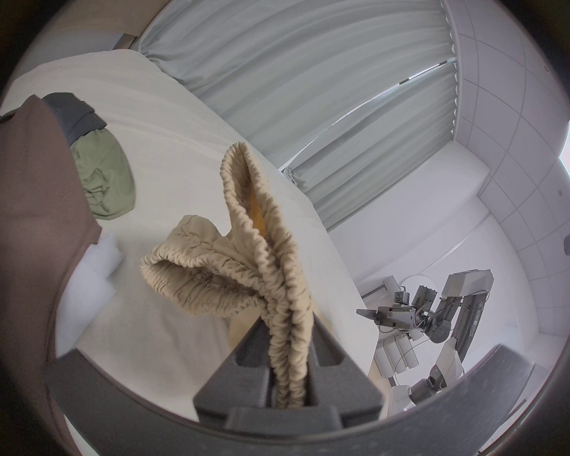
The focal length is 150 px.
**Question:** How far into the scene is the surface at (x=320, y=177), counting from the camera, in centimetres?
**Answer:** I'd estimate 151.5 centimetres.

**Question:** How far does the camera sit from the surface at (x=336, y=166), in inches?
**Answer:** I'd say 56.3 inches.

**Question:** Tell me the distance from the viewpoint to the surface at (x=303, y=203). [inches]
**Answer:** I'd say 49.3 inches.

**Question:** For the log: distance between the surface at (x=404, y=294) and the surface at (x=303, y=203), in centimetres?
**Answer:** Straight line: 102.7 centimetres.

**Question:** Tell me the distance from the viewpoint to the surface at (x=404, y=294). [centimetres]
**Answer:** Maybe 30.5 centimetres.

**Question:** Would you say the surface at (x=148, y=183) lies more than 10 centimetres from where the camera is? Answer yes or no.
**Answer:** Yes.

